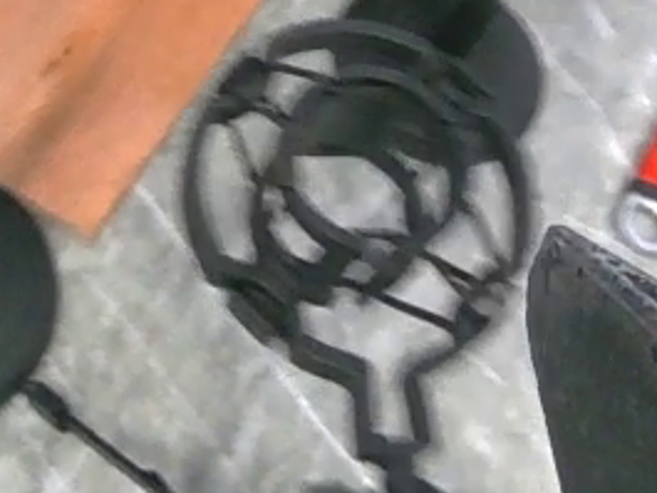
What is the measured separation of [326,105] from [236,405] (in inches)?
8.07

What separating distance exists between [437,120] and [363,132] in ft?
0.064

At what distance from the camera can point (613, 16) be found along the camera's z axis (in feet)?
1.952

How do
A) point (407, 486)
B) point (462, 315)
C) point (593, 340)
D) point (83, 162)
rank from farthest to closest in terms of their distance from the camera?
point (83, 162) → point (462, 315) → point (407, 486) → point (593, 340)

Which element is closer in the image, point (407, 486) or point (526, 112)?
point (407, 486)

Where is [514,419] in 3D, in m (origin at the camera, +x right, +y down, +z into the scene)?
(0.079, 0.073, 0.479)

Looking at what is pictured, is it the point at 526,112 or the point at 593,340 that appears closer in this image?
the point at 593,340

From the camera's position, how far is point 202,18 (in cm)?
50.3

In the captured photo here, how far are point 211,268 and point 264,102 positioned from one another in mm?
48

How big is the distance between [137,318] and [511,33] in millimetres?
242

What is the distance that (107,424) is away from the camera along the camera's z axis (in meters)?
0.429

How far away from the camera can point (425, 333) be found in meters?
0.483

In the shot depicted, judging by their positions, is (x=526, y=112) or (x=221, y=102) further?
(x=526, y=112)

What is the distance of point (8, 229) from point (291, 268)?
0.210 metres

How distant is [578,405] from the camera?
13.0 centimetres

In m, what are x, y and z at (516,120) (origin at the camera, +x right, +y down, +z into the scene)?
(0.092, -0.063, 0.532)

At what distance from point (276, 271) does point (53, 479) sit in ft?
0.652

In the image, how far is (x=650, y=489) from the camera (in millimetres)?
108

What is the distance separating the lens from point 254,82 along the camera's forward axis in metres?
0.283

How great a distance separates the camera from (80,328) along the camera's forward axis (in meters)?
0.441

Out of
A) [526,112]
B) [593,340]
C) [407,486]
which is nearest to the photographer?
[593,340]

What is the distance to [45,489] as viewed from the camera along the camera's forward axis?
0.413 metres

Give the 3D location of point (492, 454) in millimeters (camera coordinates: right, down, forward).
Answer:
(68, 86, 470)
